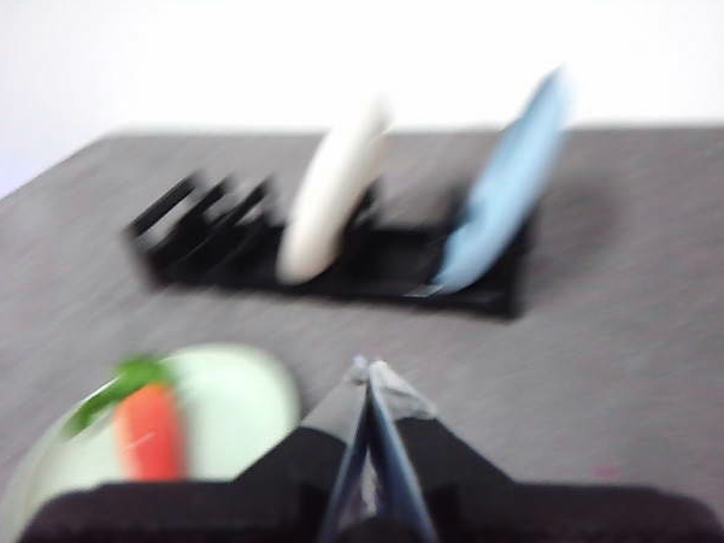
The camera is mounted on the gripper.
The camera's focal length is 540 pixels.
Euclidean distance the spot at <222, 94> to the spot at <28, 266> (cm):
41
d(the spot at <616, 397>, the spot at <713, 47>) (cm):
48
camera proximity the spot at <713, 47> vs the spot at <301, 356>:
spot at <301, 356>
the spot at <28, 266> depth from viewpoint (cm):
70
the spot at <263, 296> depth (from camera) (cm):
56
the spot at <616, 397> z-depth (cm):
39
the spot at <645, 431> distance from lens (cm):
37
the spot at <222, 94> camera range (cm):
91
